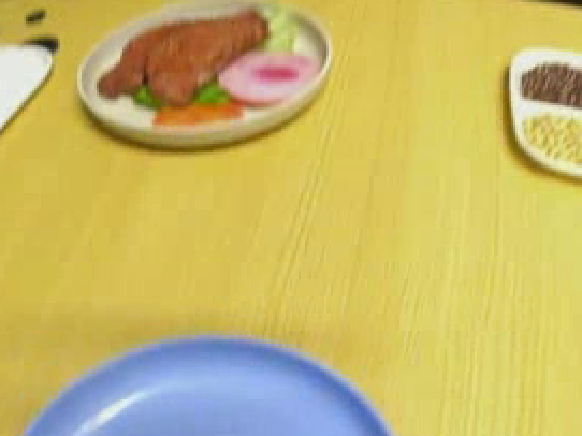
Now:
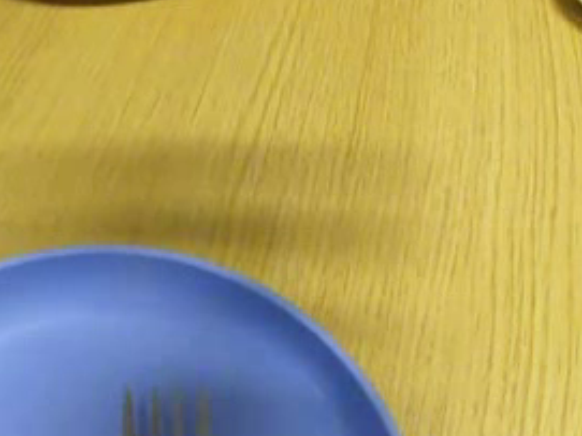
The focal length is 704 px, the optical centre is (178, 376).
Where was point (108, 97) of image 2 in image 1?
[190, 230]
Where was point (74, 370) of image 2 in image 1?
[178, 412]
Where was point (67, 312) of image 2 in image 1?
[173, 376]
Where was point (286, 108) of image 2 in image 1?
[313, 241]
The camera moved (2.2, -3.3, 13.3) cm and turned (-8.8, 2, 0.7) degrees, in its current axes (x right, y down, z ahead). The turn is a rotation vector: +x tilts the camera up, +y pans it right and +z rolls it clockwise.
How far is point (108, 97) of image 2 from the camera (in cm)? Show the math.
In image 1: (190, 230)
Lens distortion: too large to triangulate
Depth by eye ≈ 29.4 cm
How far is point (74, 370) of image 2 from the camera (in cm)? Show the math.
In image 1: (178, 412)
Lens distortion: small
With the camera's turn undone = (178, 412) rotated by (8.8, -2, -0.7) degrees = (153, 304)
Shift in x = 153 - 74 = 79 px
Pixels from centre = 153 - 178 = -25 px
Depth = (focal length * move right - pixels from centre * move ahead) / shift = (704 * 2.2 - (-25) * 13.3) / 79 = (1548.8 - (-332.5)) / 79 = 1881.3 / 79 = 23.8 cm
